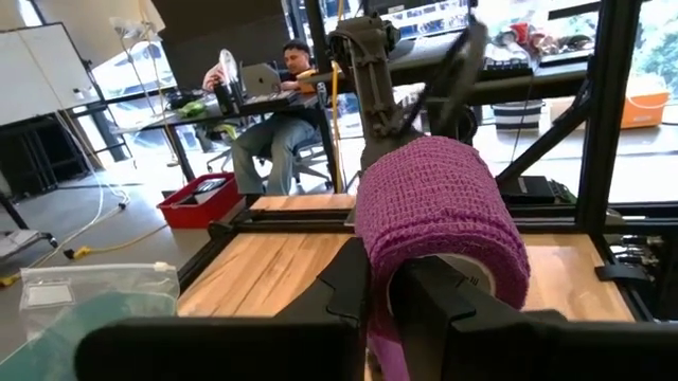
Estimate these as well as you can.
Looking through the camera, pixel (195,32) is about 10.7 feet away.
The z-distance from the camera to pixel (23,150) is 11.7 feet.
Seen from the camera, of pixel (413,243) and pixel (122,60) the further one is pixel (122,60).
The image puts pixel (20,266) at a depth of 8.3 feet.
The camera sees pixel (78,85) at a depth of 11.5 feet.
The vector from pixel (195,32) to pixel (78,85) has a length of 4.6 feet.
From where the picture was taken, pixel (596,170) is about 1.7 feet away.
